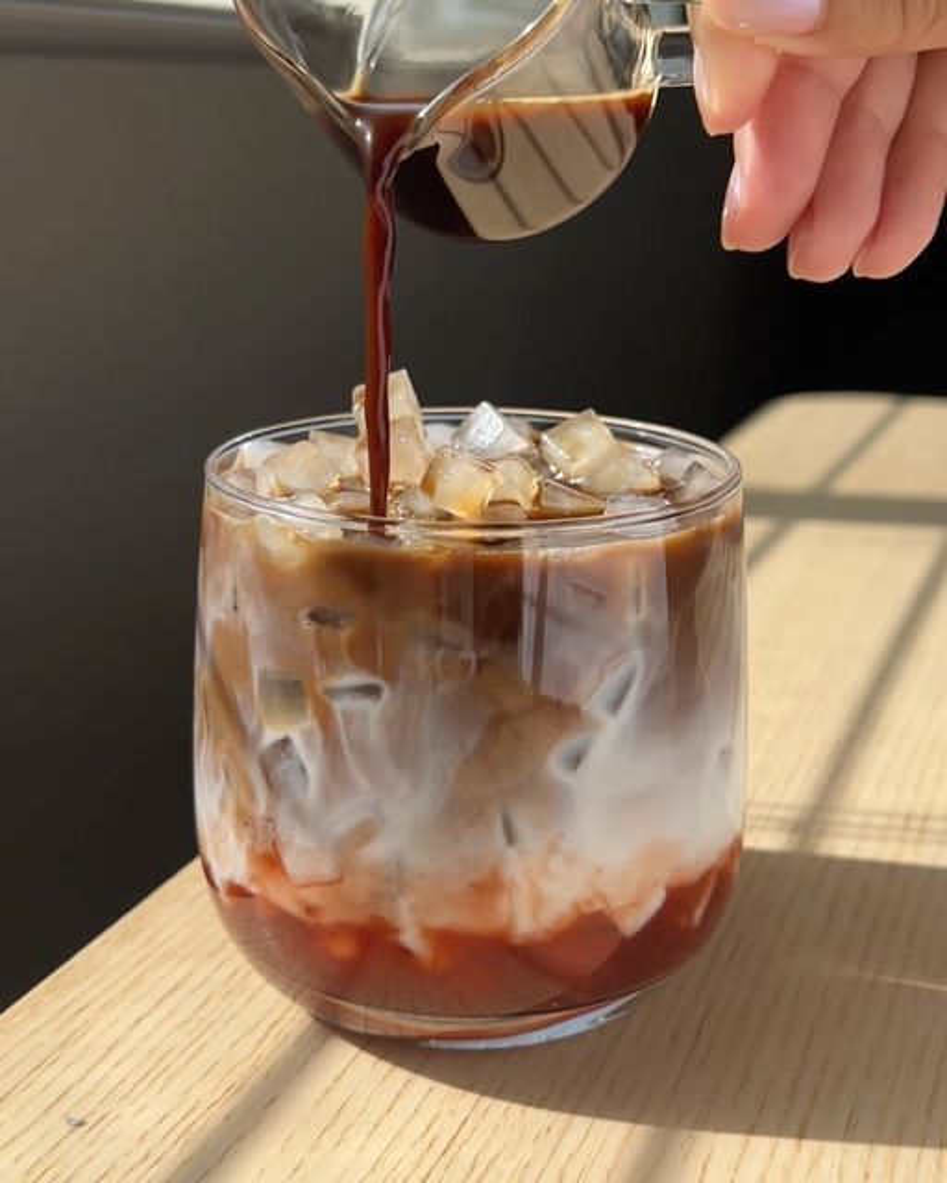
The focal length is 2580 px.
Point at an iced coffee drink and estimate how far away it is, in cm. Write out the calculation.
Location: (468, 712)
Edges: (457, 1039), (485, 407)
Apparent size = √((485 - 457)² + (1039 - 407)²) = 633 px
True size ≈ 9.5 cm
Depth = focal length · true size / apparent size = 2580 · 9.5 / 633 = 38.7 cm
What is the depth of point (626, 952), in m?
0.397
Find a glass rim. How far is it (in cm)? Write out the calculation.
Location: (489, 527)
Edges: (204, 475), (740, 483)
Apparent size = √((740 - 204)² + (483 - 475)²) = 536 px
True size ≈ 8.1 cm
Depth = focal length · true size / apparent size = 2580 · 8.1 / 536 = 39.0 cm
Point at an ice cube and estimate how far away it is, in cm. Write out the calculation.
Location: (461, 483)
Edges: (426, 472), (494, 492)
Apparent size = √((494 - 426)² + (492 - 472)²) = 71 px
True size ≈ 1.1 cm
Depth = focal length · true size / apparent size = 2580 · 1.1 / 71 = 40.0 cm
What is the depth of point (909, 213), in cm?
52.1
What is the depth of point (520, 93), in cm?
41.8
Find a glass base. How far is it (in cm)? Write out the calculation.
Location: (472, 1028)
Edges: (317, 1017), (631, 1006)
Apparent size = √((631 - 317)² + (1017 - 1006)²) = 314 px
True size ≈ 4.9 cm
Depth = focal length · true size / apparent size = 2580 · 4.9 / 314 = 40.3 cm
